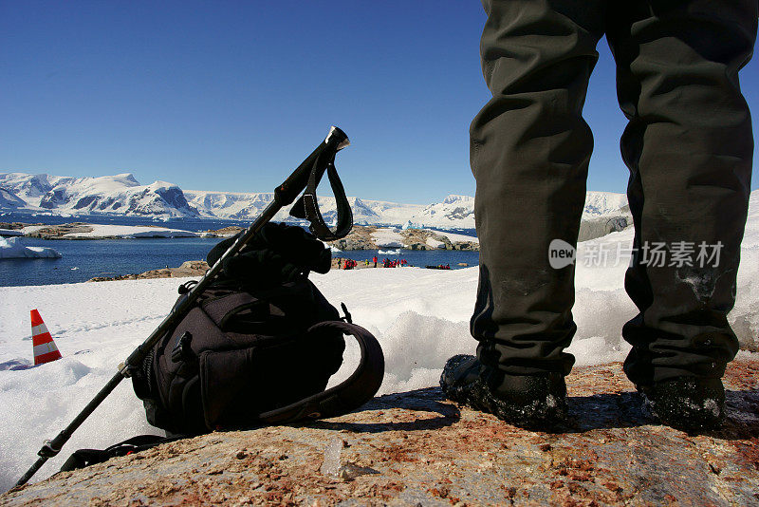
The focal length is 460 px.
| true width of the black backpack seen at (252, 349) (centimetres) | 33.4 |
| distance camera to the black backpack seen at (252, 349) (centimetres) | 78.0 |
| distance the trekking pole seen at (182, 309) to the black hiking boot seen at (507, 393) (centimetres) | 59.9 |
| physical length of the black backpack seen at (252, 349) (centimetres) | 55.5 |
